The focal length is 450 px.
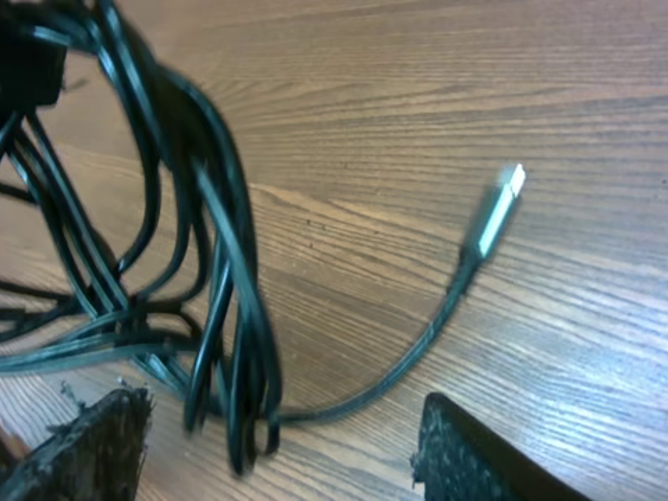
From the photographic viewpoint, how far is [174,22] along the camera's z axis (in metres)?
0.64

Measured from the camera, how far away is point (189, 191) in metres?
0.11

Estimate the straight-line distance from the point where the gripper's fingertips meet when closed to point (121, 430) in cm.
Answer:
3.3

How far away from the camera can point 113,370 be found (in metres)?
0.44

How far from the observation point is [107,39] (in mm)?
104

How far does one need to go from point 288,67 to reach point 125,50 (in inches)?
16.17

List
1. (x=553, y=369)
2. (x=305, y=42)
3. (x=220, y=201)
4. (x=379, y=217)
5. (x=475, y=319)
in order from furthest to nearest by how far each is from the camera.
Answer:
1. (x=305, y=42)
2. (x=379, y=217)
3. (x=475, y=319)
4. (x=553, y=369)
5. (x=220, y=201)

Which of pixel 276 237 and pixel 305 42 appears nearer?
pixel 276 237

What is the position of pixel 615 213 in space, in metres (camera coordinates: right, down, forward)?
(0.172, -0.023, 0.294)

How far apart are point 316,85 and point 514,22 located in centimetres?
18.1

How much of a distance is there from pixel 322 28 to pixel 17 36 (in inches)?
16.41

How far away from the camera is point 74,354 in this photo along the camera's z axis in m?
0.14

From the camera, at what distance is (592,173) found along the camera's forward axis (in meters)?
0.31

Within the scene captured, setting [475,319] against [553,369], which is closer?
[553,369]

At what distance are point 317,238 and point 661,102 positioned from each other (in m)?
0.25

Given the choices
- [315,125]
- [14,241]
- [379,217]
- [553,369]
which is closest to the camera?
[553,369]

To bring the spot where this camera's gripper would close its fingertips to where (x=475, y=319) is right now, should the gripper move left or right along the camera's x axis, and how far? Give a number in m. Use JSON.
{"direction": "right", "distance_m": 0.102}

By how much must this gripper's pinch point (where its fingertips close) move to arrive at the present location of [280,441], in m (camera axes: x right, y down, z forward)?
(-0.030, 0.108, 0.240)

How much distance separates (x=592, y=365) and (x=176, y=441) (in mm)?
316

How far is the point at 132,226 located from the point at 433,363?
1.240ft

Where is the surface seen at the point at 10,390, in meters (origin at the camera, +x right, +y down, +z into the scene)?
(-0.392, 0.170, 0.507)

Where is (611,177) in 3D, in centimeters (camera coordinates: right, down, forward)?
(17.5, -4.6, 30.3)

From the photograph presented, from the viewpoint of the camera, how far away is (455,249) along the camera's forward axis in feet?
1.08

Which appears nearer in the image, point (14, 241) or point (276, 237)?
point (276, 237)

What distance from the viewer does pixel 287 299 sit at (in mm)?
377

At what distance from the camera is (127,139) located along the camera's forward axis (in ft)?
1.92

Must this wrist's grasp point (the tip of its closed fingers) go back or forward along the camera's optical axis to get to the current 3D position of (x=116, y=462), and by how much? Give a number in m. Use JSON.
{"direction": "back", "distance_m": 0.021}
